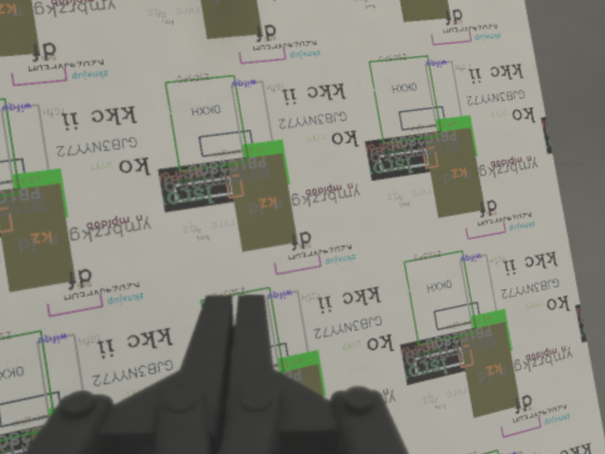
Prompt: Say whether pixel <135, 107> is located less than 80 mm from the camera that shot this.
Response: no

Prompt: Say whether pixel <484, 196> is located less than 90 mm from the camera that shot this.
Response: no

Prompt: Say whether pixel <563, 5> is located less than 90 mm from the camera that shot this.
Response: no

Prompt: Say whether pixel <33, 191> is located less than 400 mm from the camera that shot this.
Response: yes

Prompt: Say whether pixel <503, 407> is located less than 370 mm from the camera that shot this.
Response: yes

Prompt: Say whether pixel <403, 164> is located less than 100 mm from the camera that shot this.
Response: no

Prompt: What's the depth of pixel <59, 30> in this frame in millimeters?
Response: 174 mm

